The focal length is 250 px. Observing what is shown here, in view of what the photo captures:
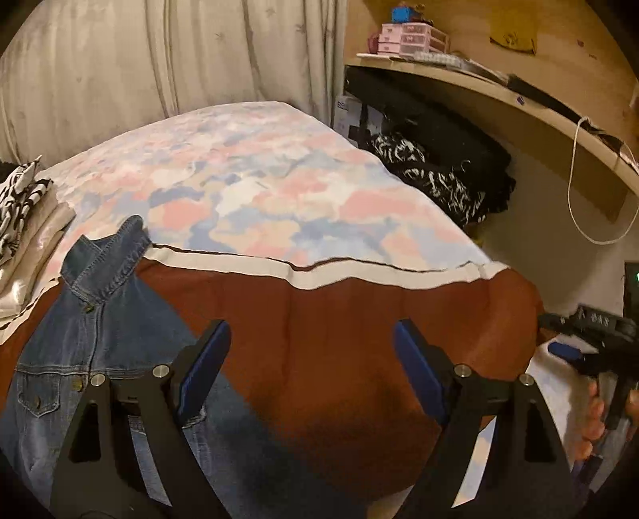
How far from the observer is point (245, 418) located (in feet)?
0.546

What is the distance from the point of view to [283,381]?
19.7cm

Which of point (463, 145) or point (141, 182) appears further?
point (463, 145)

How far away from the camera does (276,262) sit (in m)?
0.309

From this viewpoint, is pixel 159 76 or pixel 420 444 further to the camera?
pixel 159 76

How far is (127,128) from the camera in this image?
3.202 ft

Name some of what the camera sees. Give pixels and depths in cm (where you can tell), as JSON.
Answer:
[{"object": "wooden shelf", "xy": [479, 92]}, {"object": "rust-brown garment", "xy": [359, 335], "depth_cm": 23.6}, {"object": "pink drawer box", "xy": [411, 38]}, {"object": "blue denim jacket", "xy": [92, 343]}, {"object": "bed", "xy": [255, 175], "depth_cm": 48.7}]

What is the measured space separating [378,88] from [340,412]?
131.6cm

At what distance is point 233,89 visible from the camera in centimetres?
114.1

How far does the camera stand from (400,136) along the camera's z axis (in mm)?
1011

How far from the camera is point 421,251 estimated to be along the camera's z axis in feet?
1.087

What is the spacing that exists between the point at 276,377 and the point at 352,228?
24.3cm

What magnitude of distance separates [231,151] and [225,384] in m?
0.566

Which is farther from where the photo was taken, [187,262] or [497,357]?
[187,262]

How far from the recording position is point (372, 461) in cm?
14.0

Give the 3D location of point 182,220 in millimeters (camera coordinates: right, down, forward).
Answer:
(-223, -56, 371)

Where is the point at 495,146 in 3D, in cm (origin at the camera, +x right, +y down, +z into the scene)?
(72.8, -43.1, 71.9)

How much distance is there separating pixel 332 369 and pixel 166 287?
0.717 feet
